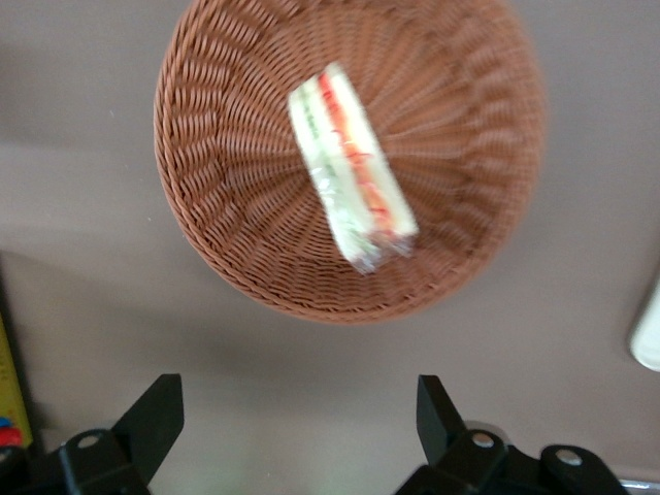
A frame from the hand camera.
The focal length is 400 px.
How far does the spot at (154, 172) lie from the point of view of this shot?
About 37.4 cm.
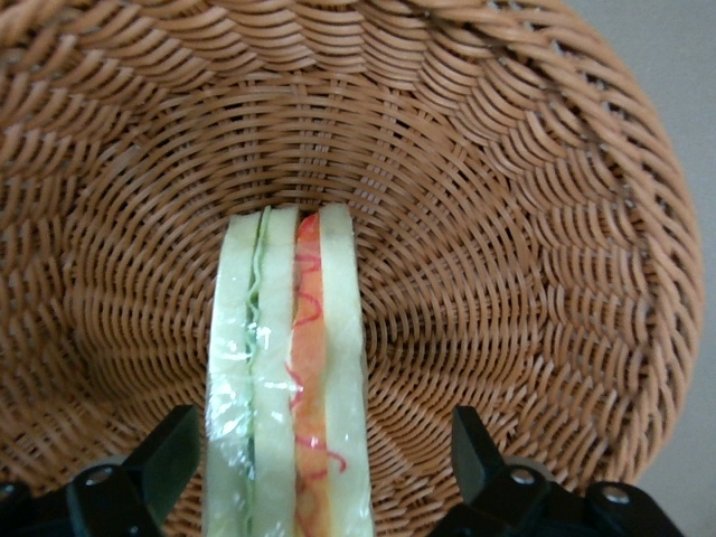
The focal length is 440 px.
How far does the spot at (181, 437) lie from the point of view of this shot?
About 13.5 cm.
